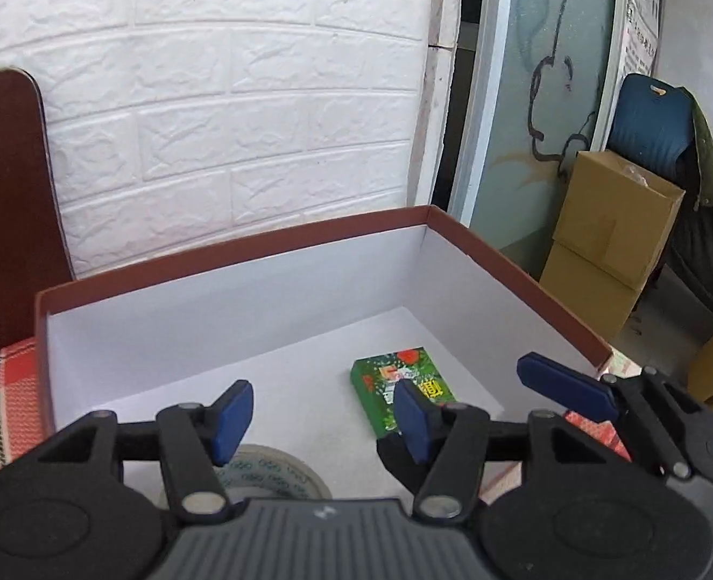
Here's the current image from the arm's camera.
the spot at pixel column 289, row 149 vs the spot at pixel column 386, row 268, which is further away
The spot at pixel column 289, row 149.

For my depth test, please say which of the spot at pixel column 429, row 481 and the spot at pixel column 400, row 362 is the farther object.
The spot at pixel column 400, row 362.

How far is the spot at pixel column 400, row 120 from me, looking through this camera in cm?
Around 53 centimetres.

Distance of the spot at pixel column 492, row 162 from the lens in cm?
Around 71 centimetres.

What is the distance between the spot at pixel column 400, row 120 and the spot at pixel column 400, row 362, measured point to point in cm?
Around 37 centimetres.

